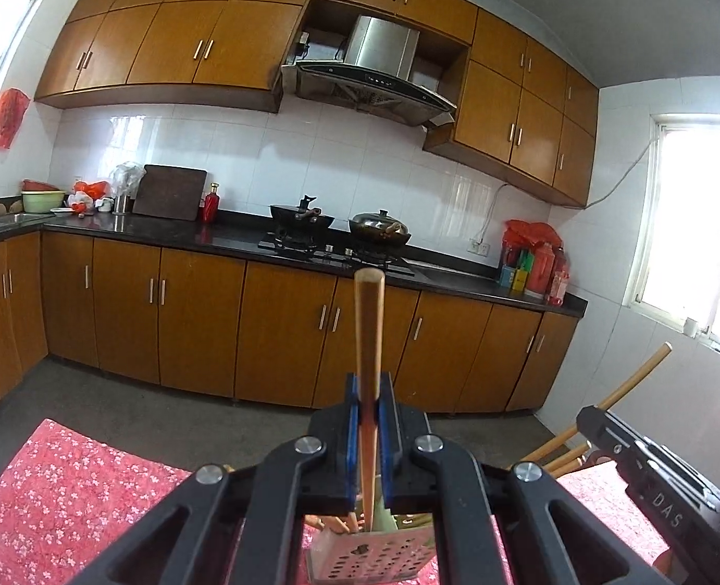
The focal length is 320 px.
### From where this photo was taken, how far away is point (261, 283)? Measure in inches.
49.1 inches

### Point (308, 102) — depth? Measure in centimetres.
157.9 centimetres

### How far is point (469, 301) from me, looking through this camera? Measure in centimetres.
146.4 centimetres

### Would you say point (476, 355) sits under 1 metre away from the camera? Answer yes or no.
no

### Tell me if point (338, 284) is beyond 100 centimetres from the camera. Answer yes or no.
yes

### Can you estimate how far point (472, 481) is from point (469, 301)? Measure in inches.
58.6 inches

